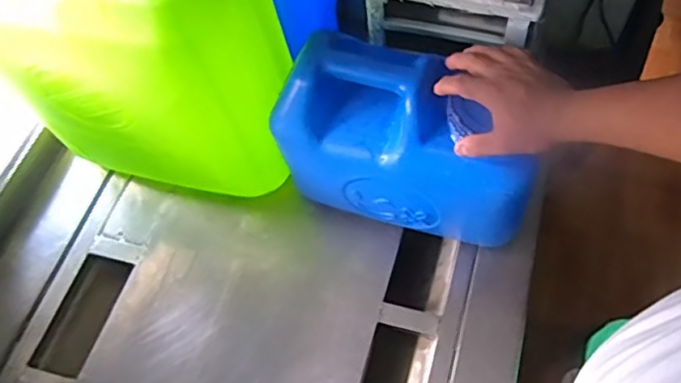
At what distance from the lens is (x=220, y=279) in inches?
34.07

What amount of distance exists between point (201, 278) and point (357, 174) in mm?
287

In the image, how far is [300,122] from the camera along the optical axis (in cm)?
69.3

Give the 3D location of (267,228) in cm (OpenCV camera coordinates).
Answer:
(-9.7, 5.0, 88.6)

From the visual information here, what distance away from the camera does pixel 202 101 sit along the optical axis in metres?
0.670

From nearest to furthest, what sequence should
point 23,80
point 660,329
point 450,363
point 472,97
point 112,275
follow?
point 660,329 → point 472,97 → point 23,80 → point 450,363 → point 112,275

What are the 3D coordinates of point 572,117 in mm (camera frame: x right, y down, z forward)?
(214, -68, 526)

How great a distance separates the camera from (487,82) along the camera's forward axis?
59.6 cm

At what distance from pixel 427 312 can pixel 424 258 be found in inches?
4.23

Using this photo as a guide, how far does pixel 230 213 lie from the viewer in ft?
2.976

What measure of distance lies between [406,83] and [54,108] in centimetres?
40.5

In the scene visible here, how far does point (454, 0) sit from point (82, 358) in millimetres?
642

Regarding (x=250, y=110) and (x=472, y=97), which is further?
(x=250, y=110)

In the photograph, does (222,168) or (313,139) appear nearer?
(313,139)

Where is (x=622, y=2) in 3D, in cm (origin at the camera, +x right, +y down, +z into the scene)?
(40.1, -26.9, 79.0)

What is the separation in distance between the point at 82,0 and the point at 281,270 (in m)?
0.425

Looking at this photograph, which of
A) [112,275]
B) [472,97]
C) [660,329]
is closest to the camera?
[660,329]

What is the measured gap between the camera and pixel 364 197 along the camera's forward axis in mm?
761

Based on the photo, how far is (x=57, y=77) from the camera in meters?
0.675

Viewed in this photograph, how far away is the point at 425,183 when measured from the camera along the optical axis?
26.95 inches

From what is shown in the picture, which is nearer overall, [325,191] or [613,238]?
[325,191]

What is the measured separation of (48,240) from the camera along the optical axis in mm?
932

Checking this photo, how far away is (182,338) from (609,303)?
1016 millimetres
